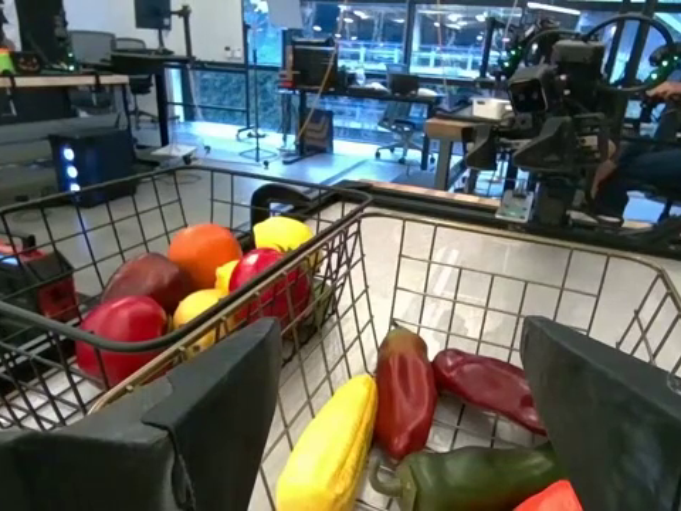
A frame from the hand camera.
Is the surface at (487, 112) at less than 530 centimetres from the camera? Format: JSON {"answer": true}
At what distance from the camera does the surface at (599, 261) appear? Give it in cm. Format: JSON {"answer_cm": 64.0}
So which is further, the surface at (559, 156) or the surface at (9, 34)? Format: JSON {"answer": "surface at (9, 34)"}
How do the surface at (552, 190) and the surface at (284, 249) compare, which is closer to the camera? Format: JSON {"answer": "surface at (284, 249)"}
